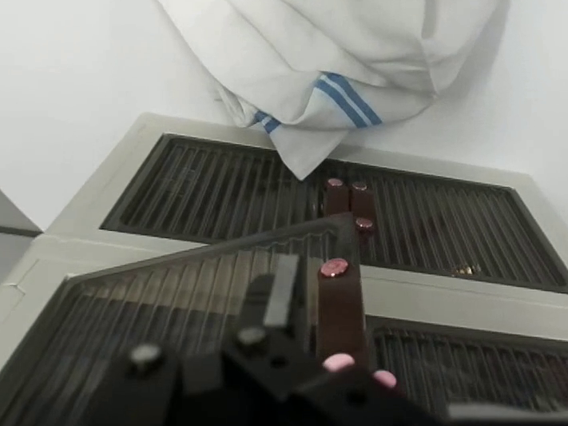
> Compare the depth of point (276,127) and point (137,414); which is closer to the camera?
Point (137,414), it seems.
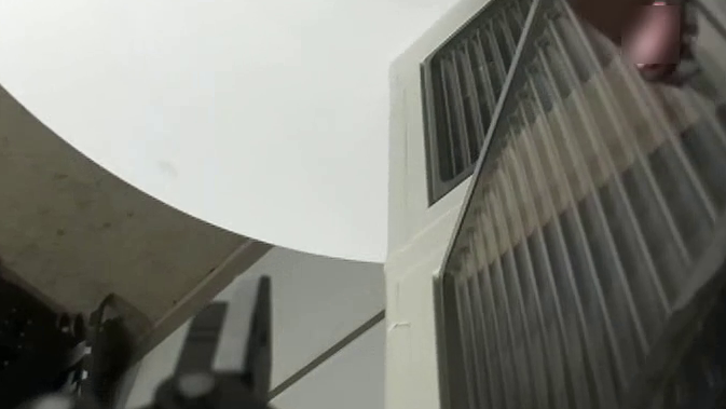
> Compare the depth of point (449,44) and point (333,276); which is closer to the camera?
Point (449,44), it seems.
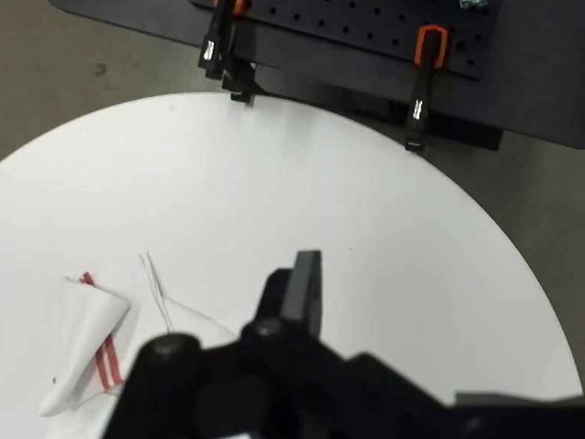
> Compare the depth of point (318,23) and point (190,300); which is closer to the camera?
Point (318,23), it seems.
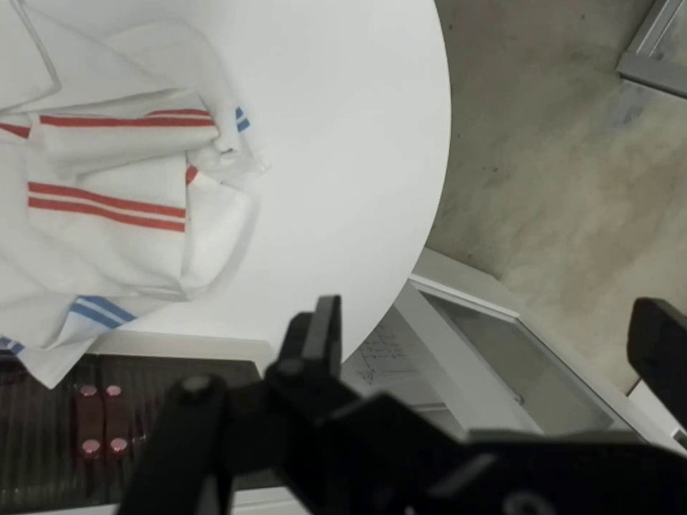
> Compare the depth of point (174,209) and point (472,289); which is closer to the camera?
Point (174,209), it seems.
